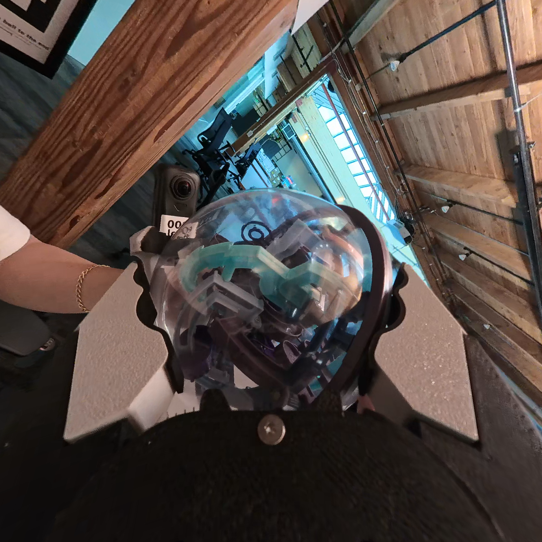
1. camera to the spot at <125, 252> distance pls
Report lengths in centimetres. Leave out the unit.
167.3
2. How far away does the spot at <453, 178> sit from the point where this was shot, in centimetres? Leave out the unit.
359.3
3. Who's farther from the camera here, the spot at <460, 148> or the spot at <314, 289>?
spot at <460, 148>
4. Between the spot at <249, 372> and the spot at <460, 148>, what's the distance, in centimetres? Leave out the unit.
457.1
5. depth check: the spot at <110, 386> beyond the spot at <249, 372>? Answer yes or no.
no
